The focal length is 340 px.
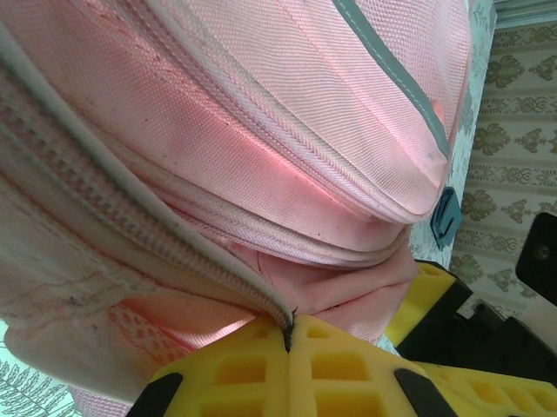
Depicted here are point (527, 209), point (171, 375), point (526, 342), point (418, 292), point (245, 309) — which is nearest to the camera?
point (171, 375)

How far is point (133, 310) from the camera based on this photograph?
0.305 ft

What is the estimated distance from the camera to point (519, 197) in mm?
664

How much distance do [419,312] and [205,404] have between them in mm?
179

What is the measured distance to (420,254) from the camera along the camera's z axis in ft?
1.742

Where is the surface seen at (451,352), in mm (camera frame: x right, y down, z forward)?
(103, 87, 204)

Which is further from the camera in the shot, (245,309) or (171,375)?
(245,309)

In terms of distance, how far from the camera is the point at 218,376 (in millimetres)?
67

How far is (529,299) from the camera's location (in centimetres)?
64.3

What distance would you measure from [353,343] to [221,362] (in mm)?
28

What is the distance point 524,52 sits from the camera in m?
0.676

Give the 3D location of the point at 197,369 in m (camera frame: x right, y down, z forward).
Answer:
(-0.016, 0.031, 0.065)

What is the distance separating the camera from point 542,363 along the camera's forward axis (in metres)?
0.156

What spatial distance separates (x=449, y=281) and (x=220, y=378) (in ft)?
0.566

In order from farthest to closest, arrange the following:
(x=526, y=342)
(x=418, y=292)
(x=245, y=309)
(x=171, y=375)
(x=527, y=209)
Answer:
(x=527, y=209), (x=418, y=292), (x=526, y=342), (x=245, y=309), (x=171, y=375)

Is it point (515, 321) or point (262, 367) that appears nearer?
point (262, 367)

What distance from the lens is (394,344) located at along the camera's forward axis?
21.3 centimetres

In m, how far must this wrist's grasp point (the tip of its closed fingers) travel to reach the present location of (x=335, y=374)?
0.024

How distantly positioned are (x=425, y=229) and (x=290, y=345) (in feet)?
1.653

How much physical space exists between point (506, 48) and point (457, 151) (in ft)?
0.969

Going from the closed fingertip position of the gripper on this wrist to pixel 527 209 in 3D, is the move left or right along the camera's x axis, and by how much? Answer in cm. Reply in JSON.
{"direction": "right", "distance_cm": 47.8}

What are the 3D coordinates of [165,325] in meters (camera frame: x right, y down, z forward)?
(-0.033, 0.033, 0.095)

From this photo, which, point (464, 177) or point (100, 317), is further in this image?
point (464, 177)

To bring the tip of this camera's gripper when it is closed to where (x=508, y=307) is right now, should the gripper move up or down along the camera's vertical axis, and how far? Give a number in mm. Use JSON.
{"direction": "down", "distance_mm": 161}

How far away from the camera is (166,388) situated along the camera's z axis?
0.193 ft

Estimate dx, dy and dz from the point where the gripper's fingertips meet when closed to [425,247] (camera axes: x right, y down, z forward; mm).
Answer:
(230, 27, 452)
